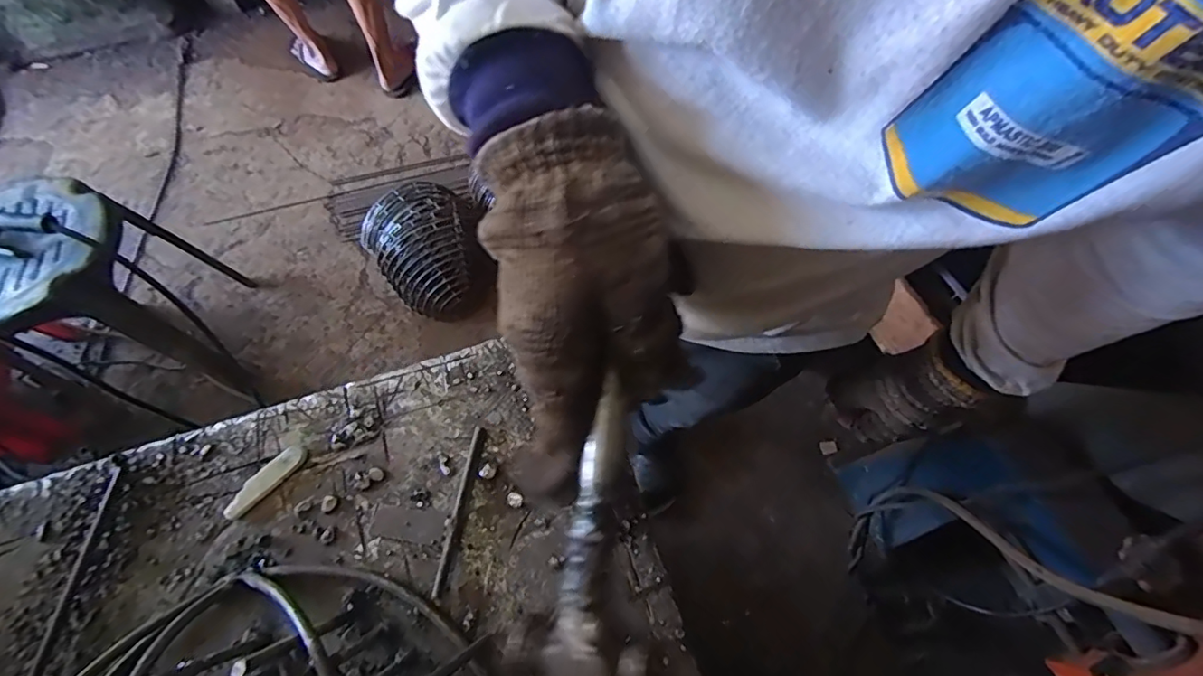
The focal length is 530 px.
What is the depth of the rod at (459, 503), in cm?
27.9
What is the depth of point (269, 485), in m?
0.286
